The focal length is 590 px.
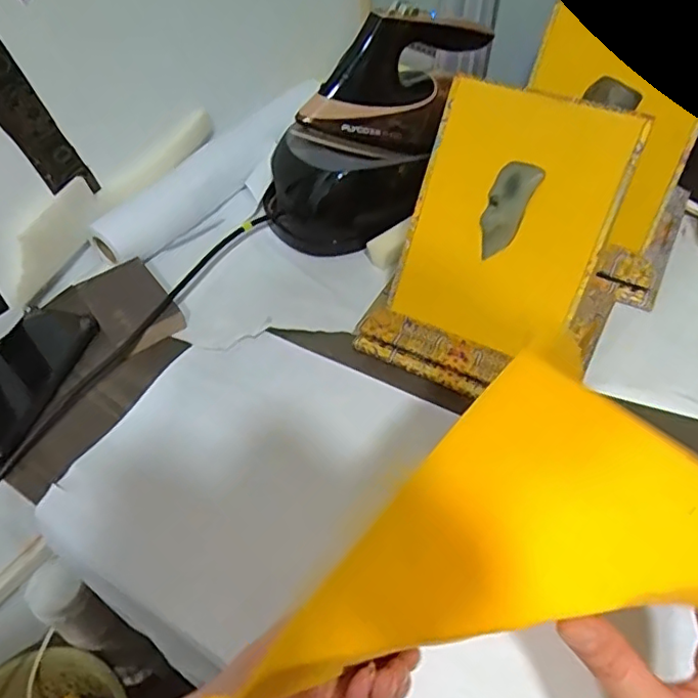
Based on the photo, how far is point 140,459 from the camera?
501mm

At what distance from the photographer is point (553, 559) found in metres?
0.202

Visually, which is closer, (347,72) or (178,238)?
(347,72)

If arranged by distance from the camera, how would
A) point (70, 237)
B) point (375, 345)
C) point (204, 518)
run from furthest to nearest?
point (70, 237) > point (375, 345) > point (204, 518)

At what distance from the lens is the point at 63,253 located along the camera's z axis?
2.036 feet

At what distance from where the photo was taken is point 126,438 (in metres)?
0.510

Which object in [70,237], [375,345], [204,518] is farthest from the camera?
[70,237]

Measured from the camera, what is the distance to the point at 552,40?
559mm

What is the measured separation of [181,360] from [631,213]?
44.6cm

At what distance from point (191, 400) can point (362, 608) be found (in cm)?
35.2

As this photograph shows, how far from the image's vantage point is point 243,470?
498 millimetres

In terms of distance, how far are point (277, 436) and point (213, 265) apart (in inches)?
8.89

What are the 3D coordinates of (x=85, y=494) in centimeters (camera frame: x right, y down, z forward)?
(-21.6, 11.9, 48.5)

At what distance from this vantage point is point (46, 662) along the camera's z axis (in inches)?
32.25

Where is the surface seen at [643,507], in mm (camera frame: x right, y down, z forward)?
(100, 54, 202)

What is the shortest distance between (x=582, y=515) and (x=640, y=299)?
0.439 metres

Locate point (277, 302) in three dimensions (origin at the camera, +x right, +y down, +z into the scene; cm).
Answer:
(-7.5, -4.9, 62.3)

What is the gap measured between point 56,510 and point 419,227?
37.7 centimetres

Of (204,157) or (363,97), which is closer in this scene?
(363,97)

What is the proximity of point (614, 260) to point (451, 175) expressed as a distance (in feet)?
0.655

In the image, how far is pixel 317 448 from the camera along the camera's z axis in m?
0.503

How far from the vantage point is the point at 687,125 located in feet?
1.728

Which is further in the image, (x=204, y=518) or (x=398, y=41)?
(x=398, y=41)
